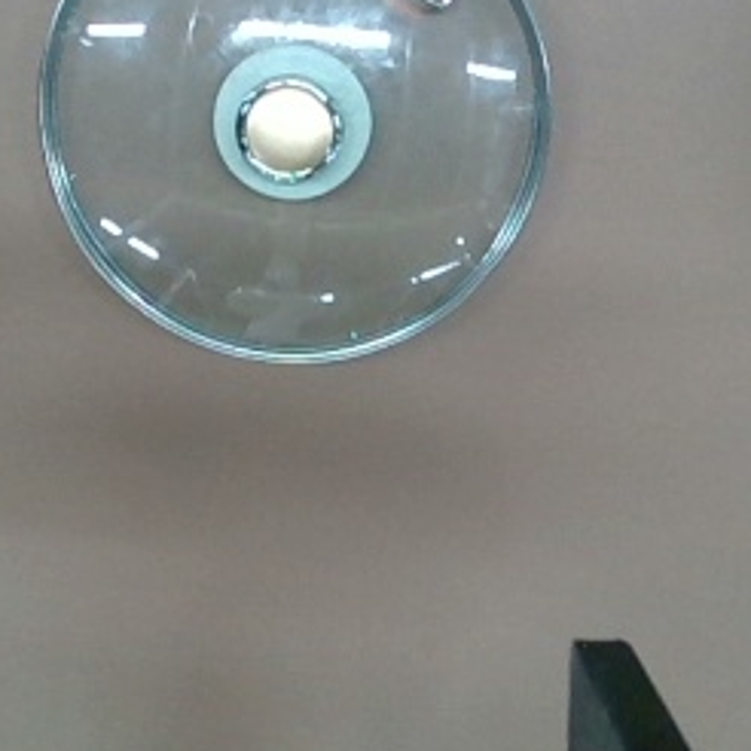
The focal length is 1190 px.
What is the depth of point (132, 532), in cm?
60.1
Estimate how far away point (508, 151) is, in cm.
55.9
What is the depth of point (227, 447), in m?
0.59
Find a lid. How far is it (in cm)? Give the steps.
Location: (294, 108)
Endpoints: (41, 106), (547, 106)
Apparent size = 547 − 41 = 506 px
True size ≈ 23.8 cm
Distance = focal length × true size / apparent size = 1190 × 23.8 / 506 = 56.0 cm
